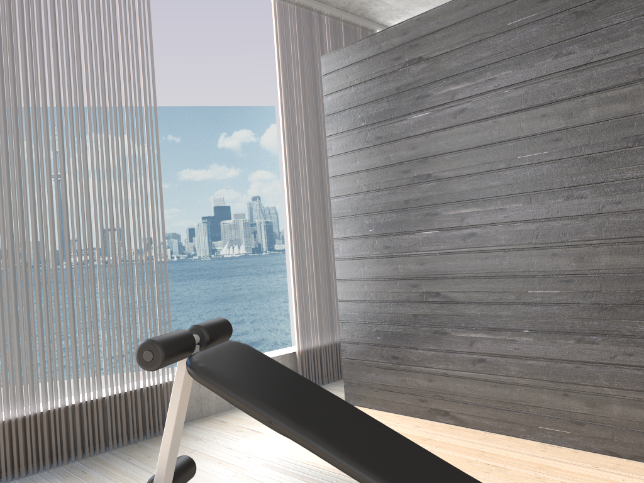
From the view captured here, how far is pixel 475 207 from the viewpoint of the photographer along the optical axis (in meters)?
2.73

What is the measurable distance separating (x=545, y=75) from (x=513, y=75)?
15cm

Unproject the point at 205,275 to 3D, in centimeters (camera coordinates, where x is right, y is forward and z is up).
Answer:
(-665, 3181, -196)

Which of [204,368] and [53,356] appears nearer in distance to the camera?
[204,368]

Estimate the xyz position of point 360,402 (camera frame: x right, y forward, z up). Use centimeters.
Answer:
(23, 332, -96)

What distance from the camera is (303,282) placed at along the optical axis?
12.7 ft

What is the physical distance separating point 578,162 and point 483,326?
0.88 meters

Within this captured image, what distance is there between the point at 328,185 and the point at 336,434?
283 cm

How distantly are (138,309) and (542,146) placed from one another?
7.17 ft

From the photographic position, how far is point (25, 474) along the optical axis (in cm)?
256

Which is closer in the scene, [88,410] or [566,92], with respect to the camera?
[566,92]

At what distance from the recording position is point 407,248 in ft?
9.96

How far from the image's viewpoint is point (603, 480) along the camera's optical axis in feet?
6.93

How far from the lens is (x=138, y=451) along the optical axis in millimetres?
2806

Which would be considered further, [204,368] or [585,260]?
[585,260]

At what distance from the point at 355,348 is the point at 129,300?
29.5 meters

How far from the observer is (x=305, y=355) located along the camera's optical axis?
3.83 meters

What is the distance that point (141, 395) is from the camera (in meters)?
3.07

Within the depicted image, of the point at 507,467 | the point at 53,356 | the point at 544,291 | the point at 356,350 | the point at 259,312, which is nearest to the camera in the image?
the point at 507,467

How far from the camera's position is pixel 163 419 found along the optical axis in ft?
10.3

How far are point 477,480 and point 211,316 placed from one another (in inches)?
1229

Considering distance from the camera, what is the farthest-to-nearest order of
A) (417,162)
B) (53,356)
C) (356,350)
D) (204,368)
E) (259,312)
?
1. (259,312)
2. (356,350)
3. (417,162)
4. (53,356)
5. (204,368)

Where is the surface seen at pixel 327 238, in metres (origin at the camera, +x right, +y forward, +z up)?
(0.04, 4.04, 0.03)
